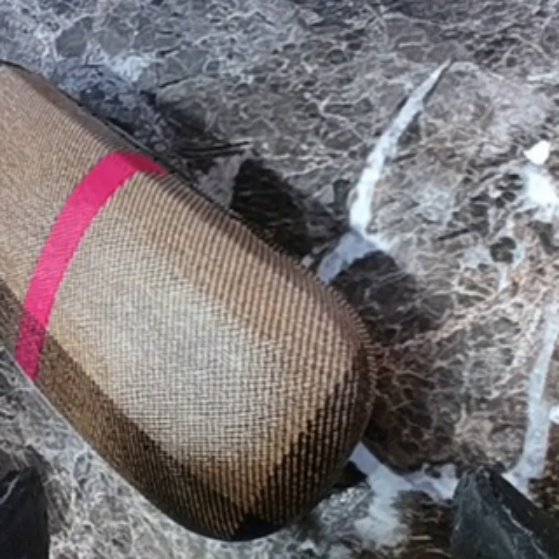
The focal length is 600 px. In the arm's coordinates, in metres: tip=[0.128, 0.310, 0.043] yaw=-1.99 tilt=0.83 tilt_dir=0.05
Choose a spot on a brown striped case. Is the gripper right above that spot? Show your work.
Brown striped case: at (200, 358)
Where the gripper would land: (266, 500)
Offset right in the picture ~ -0.010 m
Offset up in the picture ~ 0.027 m
Picture right, in the arm's axes = (cos(yaw), sin(yaw)) = (cos(-1.99), sin(-1.99)) = (-0.407, -0.913)
Picture up, in the arm's axes = (-sin(yaw), cos(yaw)) = (0.913, -0.407)
Move = offset right * picture right + offset up * picture up = -0.010 * (-0.407, -0.913) + 0.027 * (0.913, -0.407) = (0.029, -0.002) m
Goal = tip + move = (0.128, 0.310) + (0.029, -0.002) = (0.157, 0.308) m
Length of the move = sqrt(0.029**2 + (-0.002)**2) = 0.029 m
Lined up (within 0.02 m)? 0.029 >= 0.02, so no
